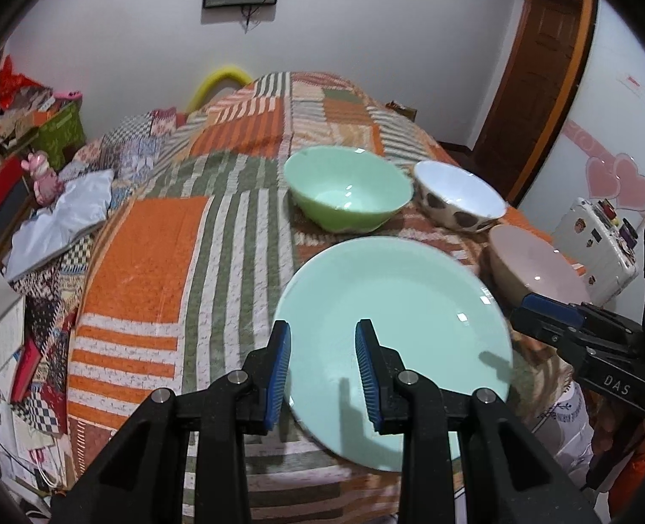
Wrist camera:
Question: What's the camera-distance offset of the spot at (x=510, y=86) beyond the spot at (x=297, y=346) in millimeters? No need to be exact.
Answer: Approximately 1206 mm.

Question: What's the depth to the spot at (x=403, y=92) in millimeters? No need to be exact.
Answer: Approximately 1553 mm.

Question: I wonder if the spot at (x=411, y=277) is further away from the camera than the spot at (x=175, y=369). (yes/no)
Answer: Yes.

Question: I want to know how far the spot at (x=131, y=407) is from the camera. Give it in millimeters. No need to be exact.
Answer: Approximately 133 mm.

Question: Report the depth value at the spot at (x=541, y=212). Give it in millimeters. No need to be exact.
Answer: Approximately 1025 mm.

